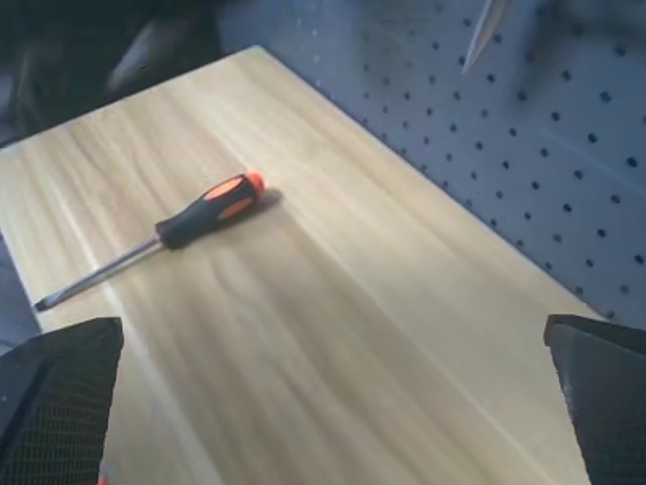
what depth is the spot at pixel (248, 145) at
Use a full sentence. The spot at pixel (248, 145) has a depth from the camera of 20.4 inches.
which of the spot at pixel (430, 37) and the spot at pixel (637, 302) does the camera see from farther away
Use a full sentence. Of the spot at pixel (430, 37) and the spot at pixel (637, 302), the more distant from the viewpoint is the spot at pixel (430, 37).
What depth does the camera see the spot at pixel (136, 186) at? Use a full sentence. The spot at pixel (136, 186) is at a depth of 19.3 inches.
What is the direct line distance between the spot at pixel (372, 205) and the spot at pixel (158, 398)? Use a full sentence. The spot at pixel (372, 205) and the spot at pixel (158, 398) sit about 7.9 inches from each other.
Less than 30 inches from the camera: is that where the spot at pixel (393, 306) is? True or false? True
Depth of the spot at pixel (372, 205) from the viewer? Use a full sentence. The range from the camera to the spot at pixel (372, 205) is 18.0 inches.
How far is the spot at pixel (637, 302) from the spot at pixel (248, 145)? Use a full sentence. Measured in 3D, the distance from the spot at pixel (637, 302) to the spot at pixel (248, 145) is 11.9 inches.
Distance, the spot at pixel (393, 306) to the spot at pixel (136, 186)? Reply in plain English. Straight-line distance, the spot at pixel (393, 306) to the spot at pixel (136, 186): 9.0 inches.
